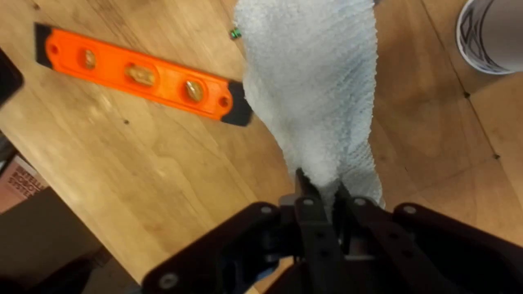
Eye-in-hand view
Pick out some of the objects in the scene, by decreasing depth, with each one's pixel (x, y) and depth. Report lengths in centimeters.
- cardboard box: [19, 181], 79.6 cm
- orange spirit level: [156, 79], 29.5 cm
- small green object: [235, 33], 27.6 cm
- white patterned cup: [489, 33], 21.8 cm

